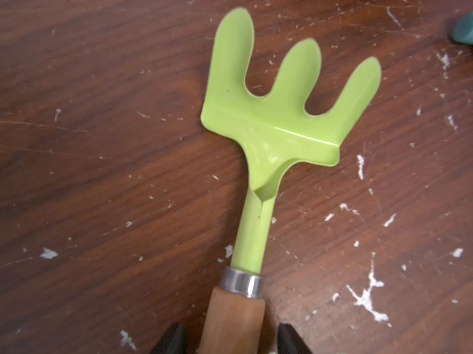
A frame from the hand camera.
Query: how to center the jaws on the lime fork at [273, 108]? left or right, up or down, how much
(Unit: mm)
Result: 22 mm to the right and 80 mm up
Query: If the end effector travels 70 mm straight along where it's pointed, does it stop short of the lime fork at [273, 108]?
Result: no
